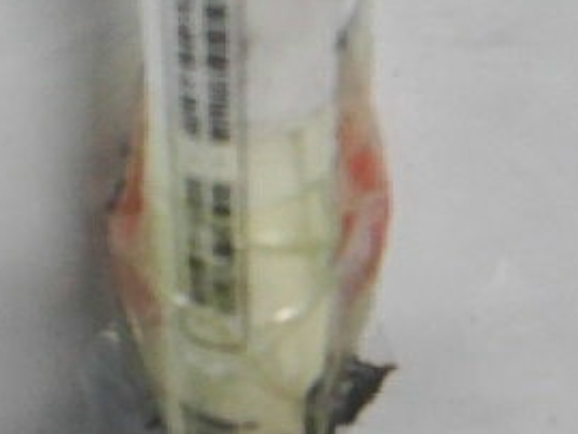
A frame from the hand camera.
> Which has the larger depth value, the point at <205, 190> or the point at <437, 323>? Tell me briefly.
The point at <437, 323>.
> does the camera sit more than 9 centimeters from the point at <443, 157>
Yes.
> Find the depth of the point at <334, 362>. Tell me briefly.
Looks like 10.1 centimeters.
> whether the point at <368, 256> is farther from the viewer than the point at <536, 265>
No.
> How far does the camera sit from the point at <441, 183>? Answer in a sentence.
It's 12.2 centimeters away.
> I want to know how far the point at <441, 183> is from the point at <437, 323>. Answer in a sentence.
It comes to 2.0 centimeters.
